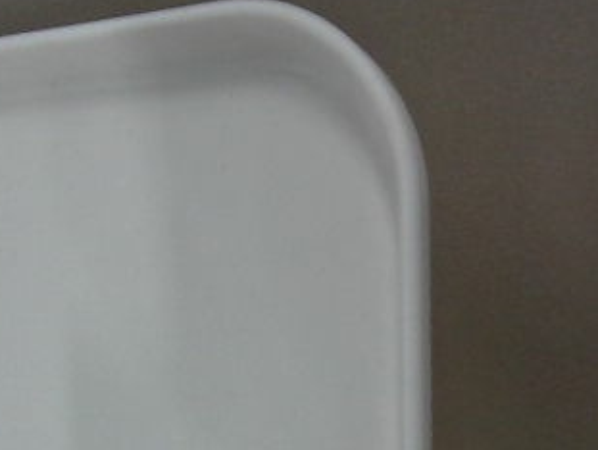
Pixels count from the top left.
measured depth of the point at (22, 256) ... 8.6 inches
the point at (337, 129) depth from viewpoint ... 7.9 inches
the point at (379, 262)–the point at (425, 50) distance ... 2.3 inches
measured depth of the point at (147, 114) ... 8.3 inches
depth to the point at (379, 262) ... 7.7 inches
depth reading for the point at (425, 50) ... 8.7 inches
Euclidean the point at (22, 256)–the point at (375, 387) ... 3.6 inches
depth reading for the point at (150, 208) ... 8.2 inches
